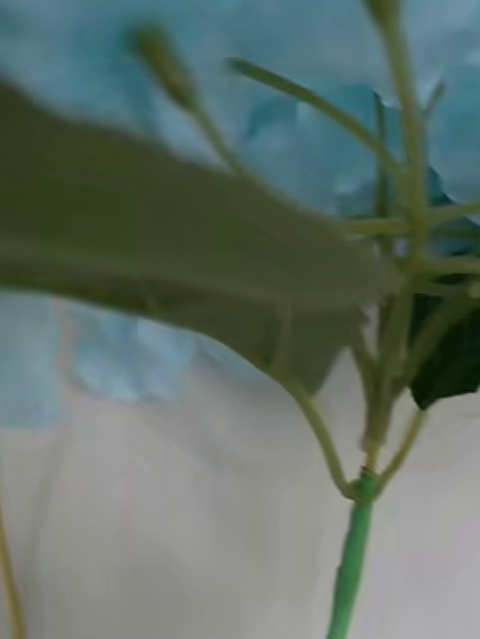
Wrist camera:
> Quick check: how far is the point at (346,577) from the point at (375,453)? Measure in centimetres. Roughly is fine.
3 cm
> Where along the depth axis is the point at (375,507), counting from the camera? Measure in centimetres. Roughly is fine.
16 cm
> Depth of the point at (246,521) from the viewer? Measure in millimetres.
164 mm
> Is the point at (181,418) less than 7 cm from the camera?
no
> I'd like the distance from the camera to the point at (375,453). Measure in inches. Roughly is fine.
6 in
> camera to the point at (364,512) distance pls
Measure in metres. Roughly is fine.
0.16 m
